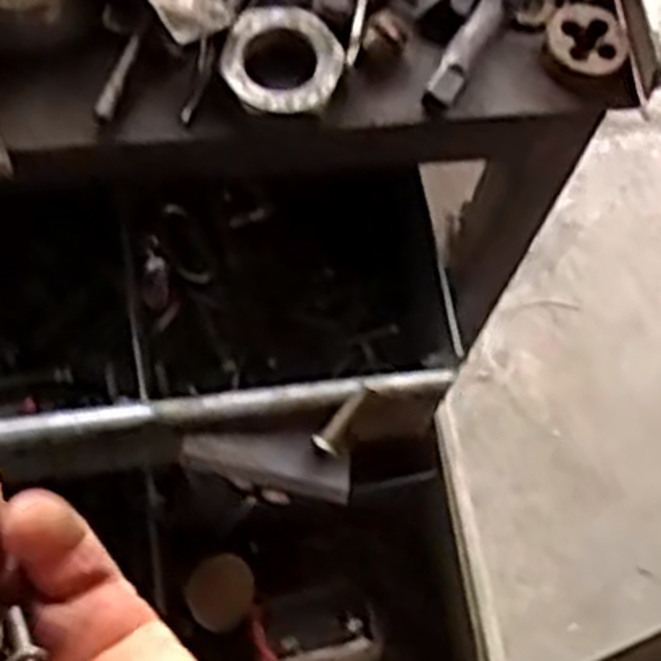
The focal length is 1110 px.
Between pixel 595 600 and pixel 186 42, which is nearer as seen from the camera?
pixel 186 42

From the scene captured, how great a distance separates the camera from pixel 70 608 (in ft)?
0.917

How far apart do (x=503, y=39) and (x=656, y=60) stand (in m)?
0.052

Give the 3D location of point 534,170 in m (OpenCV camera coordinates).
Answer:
(0.077, -0.061, 0.428)

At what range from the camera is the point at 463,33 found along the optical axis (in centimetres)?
38.5

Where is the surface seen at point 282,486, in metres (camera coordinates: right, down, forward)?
(-0.016, 0.053, 0.375)

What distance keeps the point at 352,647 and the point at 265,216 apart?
0.215m

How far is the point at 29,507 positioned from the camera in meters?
0.266

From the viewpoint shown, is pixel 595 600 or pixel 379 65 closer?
pixel 379 65

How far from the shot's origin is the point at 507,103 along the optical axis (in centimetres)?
39.1

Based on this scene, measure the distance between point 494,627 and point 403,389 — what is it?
83.5 cm

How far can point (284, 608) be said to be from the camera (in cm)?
54.7

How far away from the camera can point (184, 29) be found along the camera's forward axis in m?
0.361

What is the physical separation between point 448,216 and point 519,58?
0.115 meters

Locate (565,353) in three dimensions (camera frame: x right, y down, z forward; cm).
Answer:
(28.9, 2.9, 139.3)

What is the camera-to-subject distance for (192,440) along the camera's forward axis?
1.222 ft

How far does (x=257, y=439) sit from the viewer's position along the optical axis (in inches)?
14.81

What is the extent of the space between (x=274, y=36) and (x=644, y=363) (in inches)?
43.52

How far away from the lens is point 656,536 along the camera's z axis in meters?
1.296
